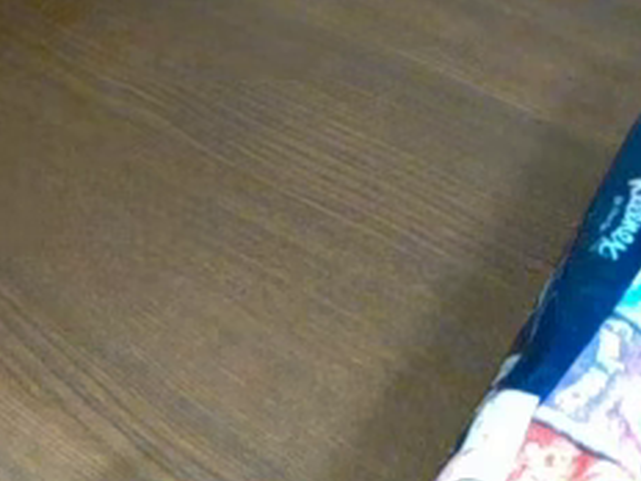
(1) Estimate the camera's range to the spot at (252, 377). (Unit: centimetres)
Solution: approximately 46.0 centimetres
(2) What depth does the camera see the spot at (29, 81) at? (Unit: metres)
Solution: approximately 0.547 metres
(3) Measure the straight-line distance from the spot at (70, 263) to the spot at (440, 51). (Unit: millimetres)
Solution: approximately 245 millimetres
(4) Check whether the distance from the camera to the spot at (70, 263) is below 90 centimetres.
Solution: yep
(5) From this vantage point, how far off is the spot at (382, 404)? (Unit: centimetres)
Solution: approximately 45.2 centimetres
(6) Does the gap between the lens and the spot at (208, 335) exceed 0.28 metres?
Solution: yep
